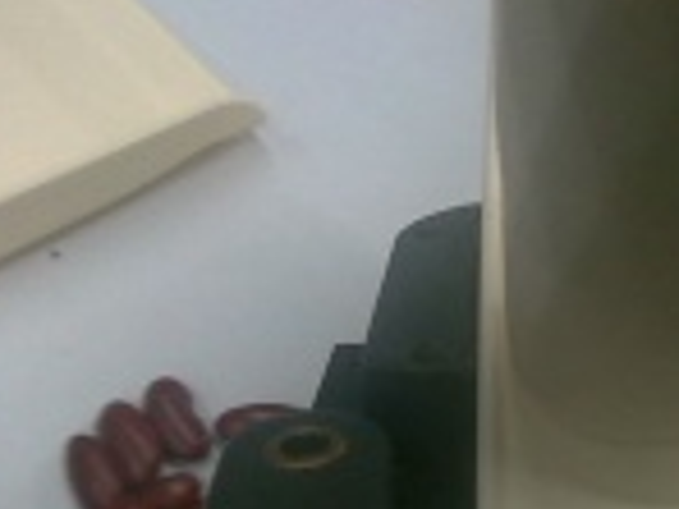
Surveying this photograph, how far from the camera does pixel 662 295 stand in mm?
60

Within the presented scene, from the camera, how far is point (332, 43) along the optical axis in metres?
0.237

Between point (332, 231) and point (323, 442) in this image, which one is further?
point (332, 231)

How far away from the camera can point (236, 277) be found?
19.6 centimetres

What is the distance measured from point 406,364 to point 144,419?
0.101m

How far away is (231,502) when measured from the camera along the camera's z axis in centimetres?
7.1

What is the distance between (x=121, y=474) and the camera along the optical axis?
0.168 metres

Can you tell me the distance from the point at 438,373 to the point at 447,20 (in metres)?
0.179

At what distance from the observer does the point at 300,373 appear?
18.4 cm

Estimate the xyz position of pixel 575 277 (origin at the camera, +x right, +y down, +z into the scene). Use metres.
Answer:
(0.016, 0.001, 0.064)

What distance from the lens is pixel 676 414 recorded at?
6.8 cm

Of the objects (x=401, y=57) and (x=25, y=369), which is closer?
(x=25, y=369)

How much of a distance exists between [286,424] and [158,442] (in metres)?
0.098

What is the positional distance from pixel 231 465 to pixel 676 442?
1.29 inches

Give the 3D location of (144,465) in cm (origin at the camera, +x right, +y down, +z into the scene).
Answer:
(-3.0, 3.4, 16.9)

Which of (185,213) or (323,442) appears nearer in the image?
(323,442)

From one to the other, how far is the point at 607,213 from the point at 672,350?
0.012m

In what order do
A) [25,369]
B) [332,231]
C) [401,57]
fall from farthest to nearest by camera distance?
[401,57] > [332,231] > [25,369]

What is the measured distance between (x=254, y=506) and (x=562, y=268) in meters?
0.026

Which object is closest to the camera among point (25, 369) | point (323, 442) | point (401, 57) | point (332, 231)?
point (323, 442)

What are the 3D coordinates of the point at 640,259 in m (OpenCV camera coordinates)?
(0.018, 0.000, 0.059)

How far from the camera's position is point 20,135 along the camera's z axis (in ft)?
0.698

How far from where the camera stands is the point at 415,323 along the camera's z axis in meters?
0.088
